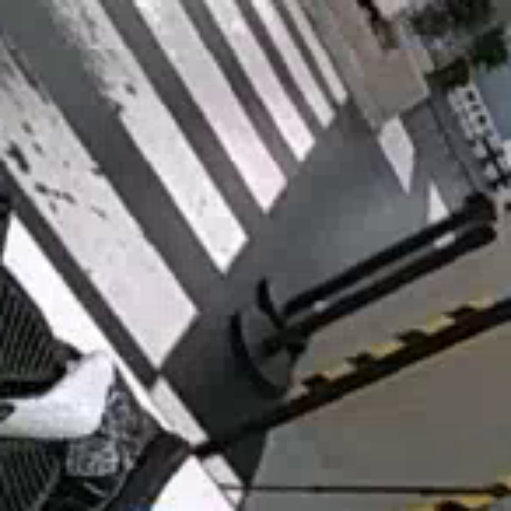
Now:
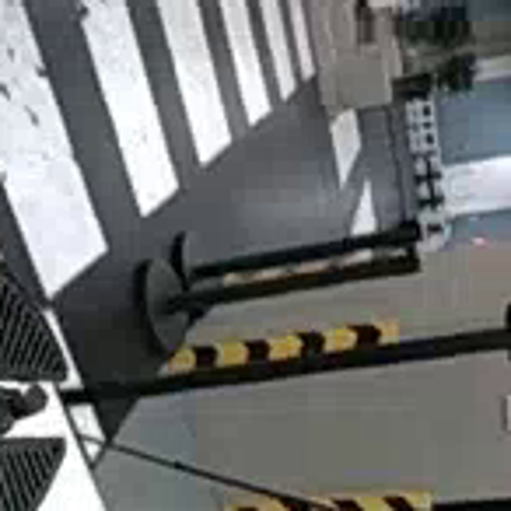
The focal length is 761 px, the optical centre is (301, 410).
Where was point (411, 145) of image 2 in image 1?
[465, 132]
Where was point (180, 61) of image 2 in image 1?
[218, 125]
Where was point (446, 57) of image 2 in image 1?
[473, 38]
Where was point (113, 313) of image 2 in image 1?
[219, 366]
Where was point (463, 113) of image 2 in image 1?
[509, 85]
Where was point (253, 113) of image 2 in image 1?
[300, 150]
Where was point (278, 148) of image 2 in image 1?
[333, 176]
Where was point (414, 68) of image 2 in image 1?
[445, 58]
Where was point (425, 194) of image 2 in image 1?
[493, 174]
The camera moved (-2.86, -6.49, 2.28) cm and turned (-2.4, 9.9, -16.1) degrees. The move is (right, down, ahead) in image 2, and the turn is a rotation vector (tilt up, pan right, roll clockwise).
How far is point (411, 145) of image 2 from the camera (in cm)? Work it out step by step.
Same point in image 1: (465, 132)
Lens distortion: small
Corrected for the turn = (465, 132) rotated by (2.4, -9.9, 16.1) degrees = (408, 142)
Disparity in x = 408 - 411 = -3 px, too small to triangulate
Depth by eye ≈ 1055.2 cm
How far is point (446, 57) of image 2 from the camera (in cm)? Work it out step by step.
Same point in image 1: (473, 38)
Lens distortion: small
Corrected for the turn = (473, 38) rotated by (2.4, -9.9, 16.1) degrees = (441, 56)
Disparity in x = 441 - 446 = -5 px, too small to triangulate
Depth by eye ≈ 1122.7 cm
